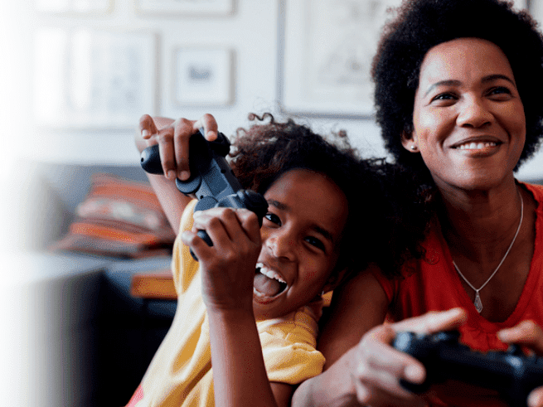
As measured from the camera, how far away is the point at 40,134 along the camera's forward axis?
10.9ft

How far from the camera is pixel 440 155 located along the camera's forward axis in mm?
967

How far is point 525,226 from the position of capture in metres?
1.03

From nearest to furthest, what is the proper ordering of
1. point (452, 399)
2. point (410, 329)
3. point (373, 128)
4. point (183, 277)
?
1. point (410, 329)
2. point (452, 399)
3. point (183, 277)
4. point (373, 128)

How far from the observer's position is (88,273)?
2254 mm

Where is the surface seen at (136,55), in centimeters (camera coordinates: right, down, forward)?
(-75, -83, 323)

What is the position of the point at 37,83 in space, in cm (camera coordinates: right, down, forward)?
(-132, -68, 332)

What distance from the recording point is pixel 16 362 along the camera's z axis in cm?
192

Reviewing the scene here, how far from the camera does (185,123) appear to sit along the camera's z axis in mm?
842

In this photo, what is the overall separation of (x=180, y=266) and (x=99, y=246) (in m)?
1.66

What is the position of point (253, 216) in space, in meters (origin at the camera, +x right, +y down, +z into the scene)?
(-0.02, 0.02, 0.69)

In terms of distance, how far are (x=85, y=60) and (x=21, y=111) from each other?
47 cm

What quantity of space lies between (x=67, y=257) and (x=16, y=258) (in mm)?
200

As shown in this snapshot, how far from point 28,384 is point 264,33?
82.6 inches

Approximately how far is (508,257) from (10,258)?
7.13 feet

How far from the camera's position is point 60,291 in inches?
81.8

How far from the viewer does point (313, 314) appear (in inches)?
38.9

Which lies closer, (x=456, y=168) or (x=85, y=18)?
(x=456, y=168)

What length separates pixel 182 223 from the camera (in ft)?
3.44

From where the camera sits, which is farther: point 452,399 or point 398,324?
point 452,399

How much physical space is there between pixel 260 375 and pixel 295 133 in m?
0.53

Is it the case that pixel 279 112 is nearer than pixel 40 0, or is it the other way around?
pixel 279 112

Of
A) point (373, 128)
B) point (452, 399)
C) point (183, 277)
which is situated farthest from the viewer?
point (373, 128)
